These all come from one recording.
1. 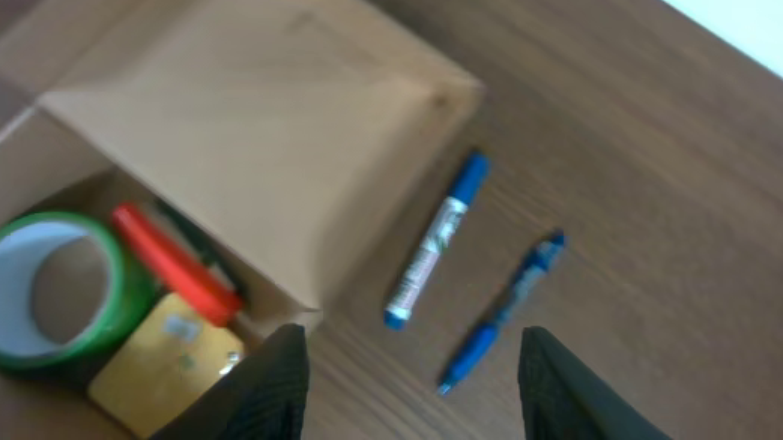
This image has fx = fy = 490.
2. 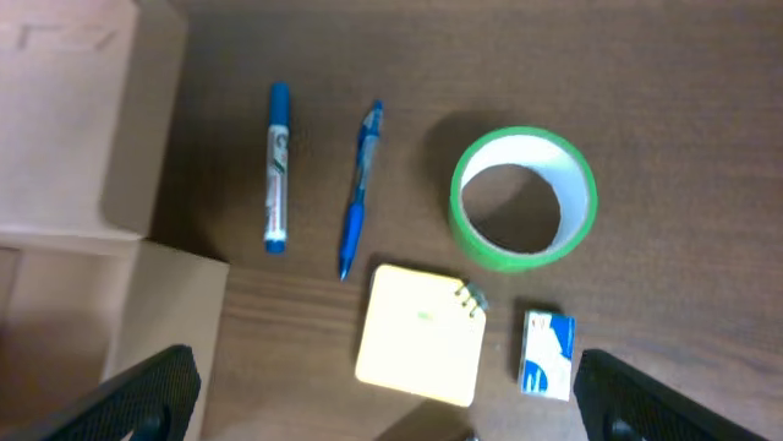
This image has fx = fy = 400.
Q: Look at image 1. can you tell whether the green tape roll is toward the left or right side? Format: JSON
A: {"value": "left"}
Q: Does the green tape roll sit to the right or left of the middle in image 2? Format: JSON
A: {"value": "right"}
